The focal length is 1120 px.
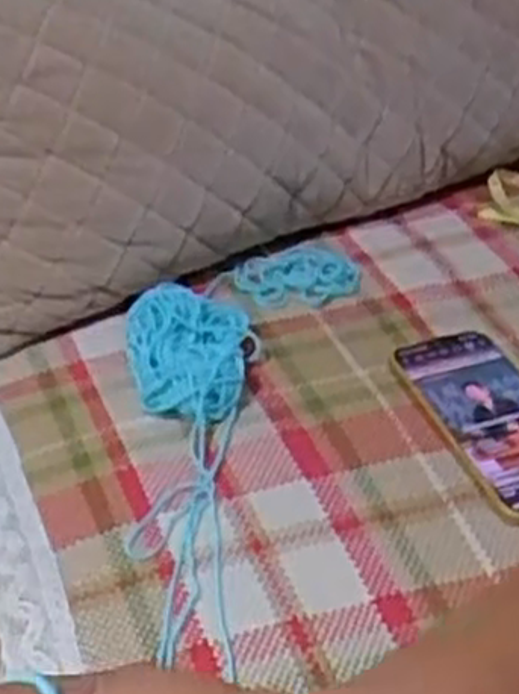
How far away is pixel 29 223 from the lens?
2.441ft

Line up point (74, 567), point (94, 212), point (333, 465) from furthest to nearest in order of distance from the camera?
point (94, 212) → point (333, 465) → point (74, 567)

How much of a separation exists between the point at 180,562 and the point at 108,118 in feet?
1.03

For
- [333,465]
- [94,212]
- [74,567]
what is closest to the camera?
[74,567]

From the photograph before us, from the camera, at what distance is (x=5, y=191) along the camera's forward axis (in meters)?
0.74

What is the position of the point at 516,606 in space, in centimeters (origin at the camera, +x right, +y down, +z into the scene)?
(7.7, 7.8, 33.3)

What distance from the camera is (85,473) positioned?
26.44 inches

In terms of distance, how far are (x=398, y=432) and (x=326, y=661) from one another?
17.8cm

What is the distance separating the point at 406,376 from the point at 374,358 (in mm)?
35

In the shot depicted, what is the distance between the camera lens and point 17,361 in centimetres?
76.5

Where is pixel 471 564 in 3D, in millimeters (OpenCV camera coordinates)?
(121, 124, 639)

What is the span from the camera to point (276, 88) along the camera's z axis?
2.697 feet

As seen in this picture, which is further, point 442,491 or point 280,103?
point 280,103

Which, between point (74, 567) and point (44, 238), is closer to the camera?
point (74, 567)

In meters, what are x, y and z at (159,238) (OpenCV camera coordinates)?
(-0.069, -0.074, 0.783)

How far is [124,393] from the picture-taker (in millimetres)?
721

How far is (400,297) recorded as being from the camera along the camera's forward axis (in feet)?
2.75

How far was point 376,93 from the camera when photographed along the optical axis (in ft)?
2.83

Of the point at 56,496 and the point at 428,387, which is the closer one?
the point at 56,496

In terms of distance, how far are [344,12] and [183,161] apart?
0.588ft

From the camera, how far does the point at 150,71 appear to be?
780mm

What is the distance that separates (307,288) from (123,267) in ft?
0.47

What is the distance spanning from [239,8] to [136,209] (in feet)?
0.59
